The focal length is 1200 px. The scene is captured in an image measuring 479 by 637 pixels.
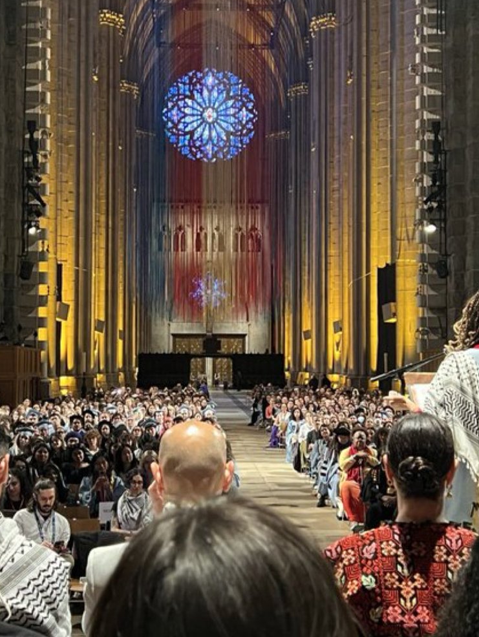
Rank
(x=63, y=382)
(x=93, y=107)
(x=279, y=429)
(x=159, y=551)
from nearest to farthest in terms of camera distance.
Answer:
(x=159, y=551)
(x=279, y=429)
(x=63, y=382)
(x=93, y=107)

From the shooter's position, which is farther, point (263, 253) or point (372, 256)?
point (263, 253)

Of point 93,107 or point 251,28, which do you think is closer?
point 93,107

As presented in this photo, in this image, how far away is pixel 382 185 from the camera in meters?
35.7

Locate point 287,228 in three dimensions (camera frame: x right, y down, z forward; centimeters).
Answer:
(263, -496, 6604)

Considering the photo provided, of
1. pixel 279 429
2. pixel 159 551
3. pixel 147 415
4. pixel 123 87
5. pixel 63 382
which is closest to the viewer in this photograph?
pixel 159 551

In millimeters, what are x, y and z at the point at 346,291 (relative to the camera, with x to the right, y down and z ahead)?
(3779, -974, 42598)

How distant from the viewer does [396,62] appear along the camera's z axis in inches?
1172

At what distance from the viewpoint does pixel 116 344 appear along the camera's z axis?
50.2 m

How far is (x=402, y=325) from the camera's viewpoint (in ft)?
94.9

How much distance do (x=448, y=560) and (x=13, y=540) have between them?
1.25 metres

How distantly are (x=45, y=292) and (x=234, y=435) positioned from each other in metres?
6.78

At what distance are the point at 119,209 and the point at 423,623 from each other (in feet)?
167

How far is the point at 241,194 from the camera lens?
7079cm

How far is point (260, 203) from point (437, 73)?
44810 mm

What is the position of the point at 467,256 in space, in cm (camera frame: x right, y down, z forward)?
(435, -118, 2289)

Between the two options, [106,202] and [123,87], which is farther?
[123,87]

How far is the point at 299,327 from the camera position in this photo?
58.3 meters

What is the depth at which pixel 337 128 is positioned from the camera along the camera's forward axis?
46548 mm

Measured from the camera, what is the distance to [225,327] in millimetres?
68652

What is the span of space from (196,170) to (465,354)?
66.8 m

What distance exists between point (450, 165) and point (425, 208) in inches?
61.0

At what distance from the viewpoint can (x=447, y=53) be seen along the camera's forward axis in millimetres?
23405
